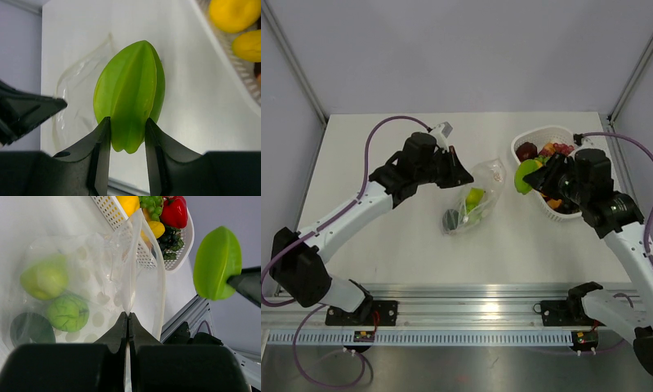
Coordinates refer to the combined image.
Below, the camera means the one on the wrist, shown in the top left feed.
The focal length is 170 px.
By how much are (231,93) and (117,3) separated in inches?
16.19

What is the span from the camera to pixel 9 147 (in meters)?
0.739

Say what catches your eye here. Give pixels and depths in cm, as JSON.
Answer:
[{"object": "ridged green star fruit", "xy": [130, 87], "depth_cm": 13.0}]

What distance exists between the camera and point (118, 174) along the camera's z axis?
1.640 ft

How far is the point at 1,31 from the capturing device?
71.4 centimetres

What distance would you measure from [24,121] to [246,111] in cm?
37.0

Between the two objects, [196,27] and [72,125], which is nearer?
[196,27]

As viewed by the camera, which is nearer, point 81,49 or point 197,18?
point 197,18

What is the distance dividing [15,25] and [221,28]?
2.728ft

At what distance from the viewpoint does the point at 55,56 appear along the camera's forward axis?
73.7 centimetres

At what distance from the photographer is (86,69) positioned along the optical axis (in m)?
0.604

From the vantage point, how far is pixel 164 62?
16.40 inches

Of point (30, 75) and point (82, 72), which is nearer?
point (82, 72)

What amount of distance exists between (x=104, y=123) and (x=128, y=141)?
26 millimetres

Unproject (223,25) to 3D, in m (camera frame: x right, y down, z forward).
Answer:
(0.152, -0.118, 0.282)

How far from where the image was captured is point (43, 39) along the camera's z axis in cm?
81.2

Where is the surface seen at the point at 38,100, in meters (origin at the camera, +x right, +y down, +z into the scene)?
(-0.133, 0.004, 0.249)

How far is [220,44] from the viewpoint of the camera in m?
0.266
